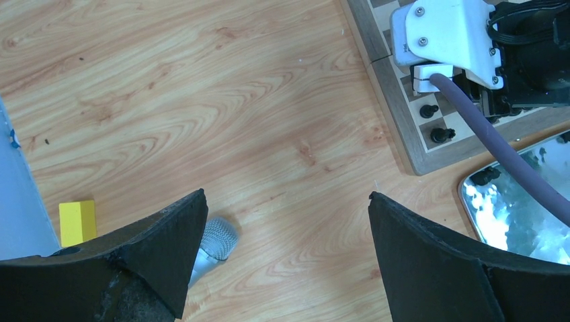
What is the projected distance from the fingertips to the silver tray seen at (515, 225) along the approach direction?

8.4 centimeters

Relative to the hand, does the silver tray fall on the left or right?

right

